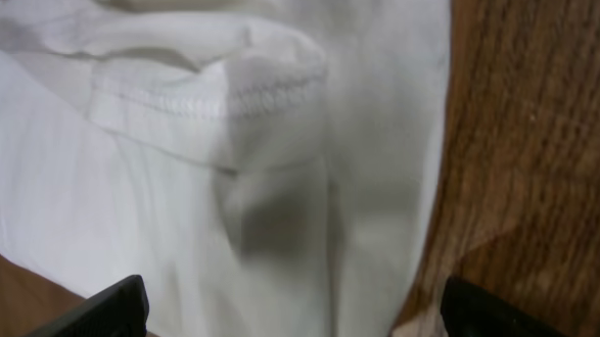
Tool tip up/down in camera frame to the white garment at (212, 119): up
required lateral move for the white garment at (212, 119): left
the white garment at (212, 119) depth: 0.094 m
